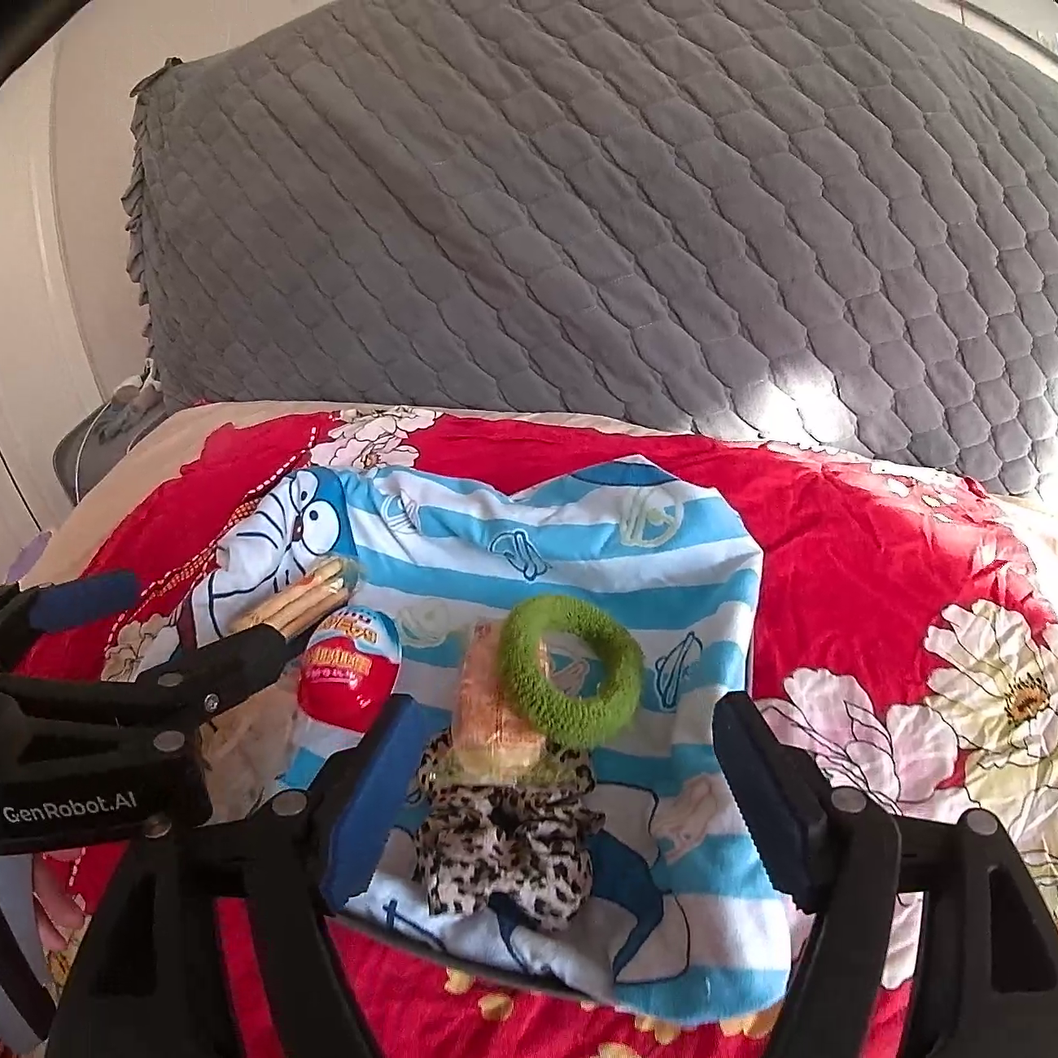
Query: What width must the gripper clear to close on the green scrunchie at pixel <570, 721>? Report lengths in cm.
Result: I'd put it at 6.8 cm.
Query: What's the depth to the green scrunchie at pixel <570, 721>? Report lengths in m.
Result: I'd say 0.179 m.
